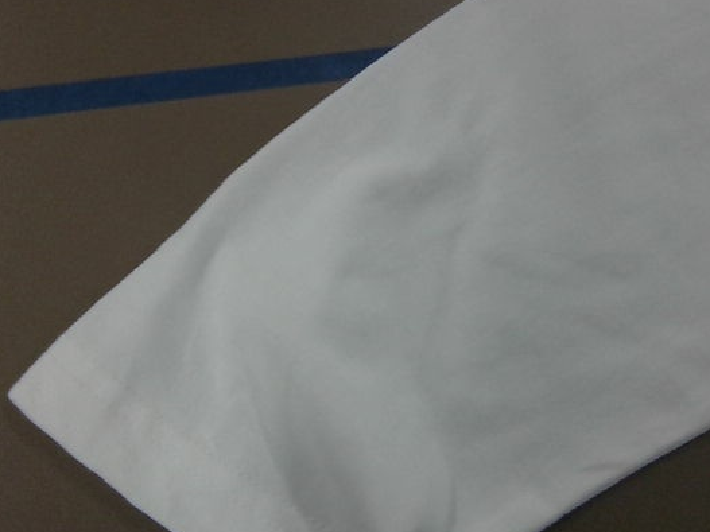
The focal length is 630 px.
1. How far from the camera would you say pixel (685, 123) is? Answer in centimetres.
around 21.2 cm
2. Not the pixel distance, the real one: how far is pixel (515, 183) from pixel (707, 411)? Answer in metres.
around 0.088 m
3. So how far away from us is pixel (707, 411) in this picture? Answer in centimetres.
around 18.7 cm
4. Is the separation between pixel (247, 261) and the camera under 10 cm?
no
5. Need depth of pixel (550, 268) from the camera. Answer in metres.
around 0.192 m
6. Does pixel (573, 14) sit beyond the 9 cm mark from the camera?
yes
